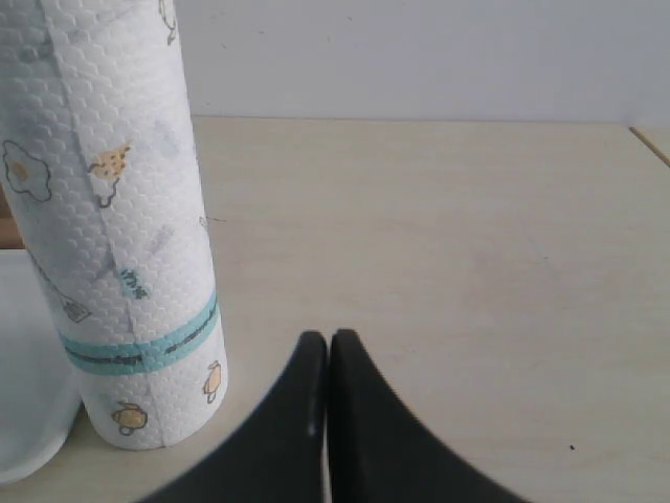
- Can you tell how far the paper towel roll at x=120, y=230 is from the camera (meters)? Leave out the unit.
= 0.215
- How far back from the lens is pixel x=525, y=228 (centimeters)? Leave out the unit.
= 47.4
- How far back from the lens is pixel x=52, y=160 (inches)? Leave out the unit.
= 7.6
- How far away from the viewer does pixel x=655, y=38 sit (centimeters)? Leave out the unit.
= 60.6
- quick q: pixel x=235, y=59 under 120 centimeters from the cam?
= yes
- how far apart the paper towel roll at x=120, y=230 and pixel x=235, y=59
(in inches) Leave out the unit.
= 18.2
